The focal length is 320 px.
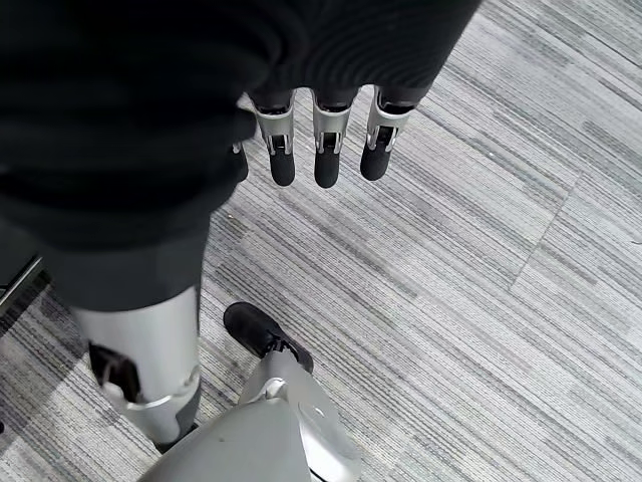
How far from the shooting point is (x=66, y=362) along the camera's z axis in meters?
0.55

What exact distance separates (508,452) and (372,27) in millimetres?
680

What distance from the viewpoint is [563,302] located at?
1.866 ft

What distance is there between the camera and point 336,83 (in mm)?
86

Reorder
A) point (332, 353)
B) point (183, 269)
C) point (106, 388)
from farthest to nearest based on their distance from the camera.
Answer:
point (332, 353), point (106, 388), point (183, 269)

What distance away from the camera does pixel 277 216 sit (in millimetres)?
598

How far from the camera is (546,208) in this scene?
597 mm

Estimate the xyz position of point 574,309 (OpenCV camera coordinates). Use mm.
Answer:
(490, 96, 567)

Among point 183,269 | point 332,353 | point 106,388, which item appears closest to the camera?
point 183,269

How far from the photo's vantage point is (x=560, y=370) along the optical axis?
1.802ft

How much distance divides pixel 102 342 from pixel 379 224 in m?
0.55

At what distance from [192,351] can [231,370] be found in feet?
1.60

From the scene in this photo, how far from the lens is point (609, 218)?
23.42 inches

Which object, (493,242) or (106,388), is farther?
(493,242)

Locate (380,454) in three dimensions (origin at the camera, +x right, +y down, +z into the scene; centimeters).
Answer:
(12.9, 32.9, 52.5)

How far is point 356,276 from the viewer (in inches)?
22.58

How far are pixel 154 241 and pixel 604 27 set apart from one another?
41.11 inches

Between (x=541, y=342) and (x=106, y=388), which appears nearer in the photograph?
(x=106, y=388)

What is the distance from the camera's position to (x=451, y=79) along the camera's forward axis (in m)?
0.64

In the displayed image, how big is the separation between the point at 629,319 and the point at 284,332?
62.9 centimetres

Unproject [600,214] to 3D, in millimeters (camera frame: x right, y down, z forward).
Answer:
(568, -80, 596)

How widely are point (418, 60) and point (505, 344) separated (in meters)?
0.61

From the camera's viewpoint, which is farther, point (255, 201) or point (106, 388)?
point (255, 201)
